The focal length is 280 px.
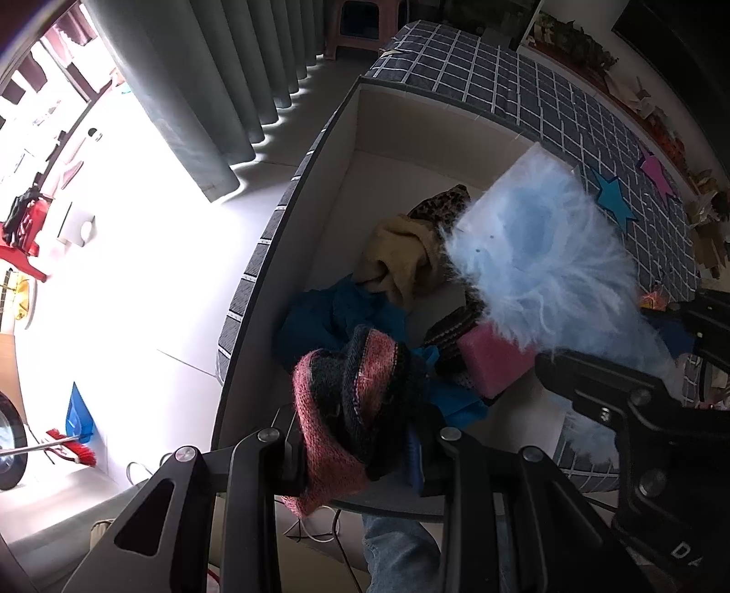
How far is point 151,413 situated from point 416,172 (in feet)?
3.463

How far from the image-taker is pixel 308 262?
22.1 centimetres

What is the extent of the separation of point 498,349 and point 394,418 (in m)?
0.111

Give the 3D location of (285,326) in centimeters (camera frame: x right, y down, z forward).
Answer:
(-4.7, 1.0, 17.6)

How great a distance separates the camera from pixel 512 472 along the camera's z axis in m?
0.063

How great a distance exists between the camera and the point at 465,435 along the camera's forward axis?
0.251 feet

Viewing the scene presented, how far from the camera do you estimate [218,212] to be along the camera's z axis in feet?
2.784

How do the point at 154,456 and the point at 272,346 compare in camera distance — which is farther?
the point at 154,456

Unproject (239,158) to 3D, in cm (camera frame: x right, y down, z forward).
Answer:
(-41.8, -53.3, 81.6)

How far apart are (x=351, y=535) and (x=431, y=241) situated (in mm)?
906

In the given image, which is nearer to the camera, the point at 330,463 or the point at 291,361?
the point at 330,463

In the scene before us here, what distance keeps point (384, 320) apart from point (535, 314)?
5.45 inches

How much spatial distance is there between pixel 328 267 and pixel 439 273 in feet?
0.307

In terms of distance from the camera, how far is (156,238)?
2.732ft

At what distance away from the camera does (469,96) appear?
0.288 meters

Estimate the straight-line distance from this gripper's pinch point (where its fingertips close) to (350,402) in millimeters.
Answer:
51

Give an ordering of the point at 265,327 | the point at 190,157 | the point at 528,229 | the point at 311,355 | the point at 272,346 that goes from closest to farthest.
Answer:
the point at 528,229 → the point at 311,355 → the point at 265,327 → the point at 272,346 → the point at 190,157

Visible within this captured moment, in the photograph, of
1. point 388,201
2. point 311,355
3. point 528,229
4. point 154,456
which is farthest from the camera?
point 154,456

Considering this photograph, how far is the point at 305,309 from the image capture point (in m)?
0.183

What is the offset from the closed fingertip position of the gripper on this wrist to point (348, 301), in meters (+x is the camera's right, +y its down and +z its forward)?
(-0.007, -0.041, 0.064)

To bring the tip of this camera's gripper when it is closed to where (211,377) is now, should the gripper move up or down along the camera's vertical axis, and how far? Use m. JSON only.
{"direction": "down", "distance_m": 0.175}

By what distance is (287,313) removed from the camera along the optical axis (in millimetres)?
197

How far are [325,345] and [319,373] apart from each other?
84 mm

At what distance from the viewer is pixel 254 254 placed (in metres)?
0.263

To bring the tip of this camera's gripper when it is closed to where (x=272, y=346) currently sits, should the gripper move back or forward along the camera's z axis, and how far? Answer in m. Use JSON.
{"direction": "forward", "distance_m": 0.050}

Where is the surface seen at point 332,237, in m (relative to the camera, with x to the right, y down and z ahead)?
(-0.023, -0.065, 0.243)

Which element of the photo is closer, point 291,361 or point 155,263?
point 291,361
